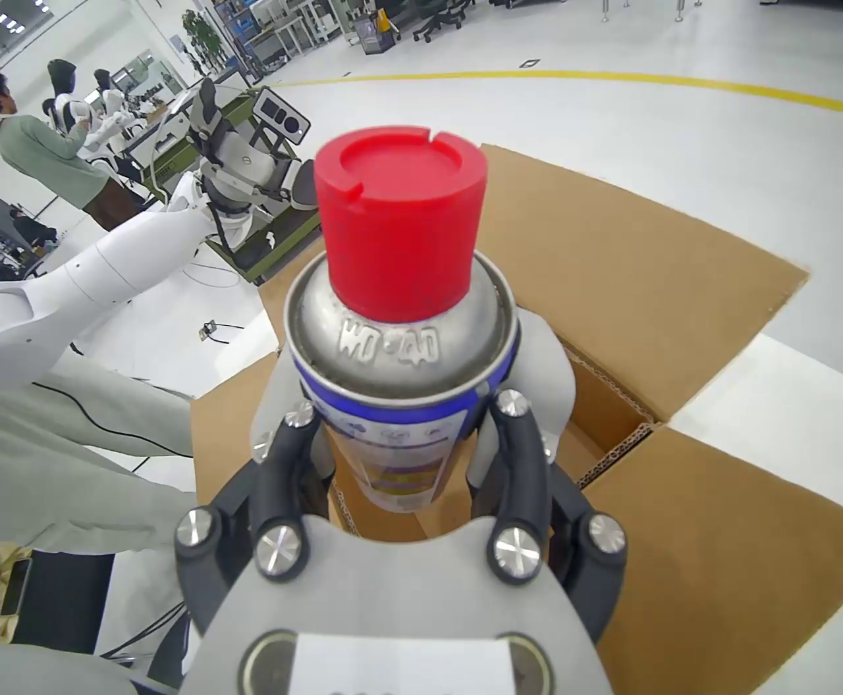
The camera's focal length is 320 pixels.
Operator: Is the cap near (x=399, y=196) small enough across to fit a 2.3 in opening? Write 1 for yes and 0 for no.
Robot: 1
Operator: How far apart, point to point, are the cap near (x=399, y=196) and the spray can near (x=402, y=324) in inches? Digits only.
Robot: 1.2
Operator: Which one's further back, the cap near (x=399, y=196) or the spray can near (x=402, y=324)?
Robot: spray can
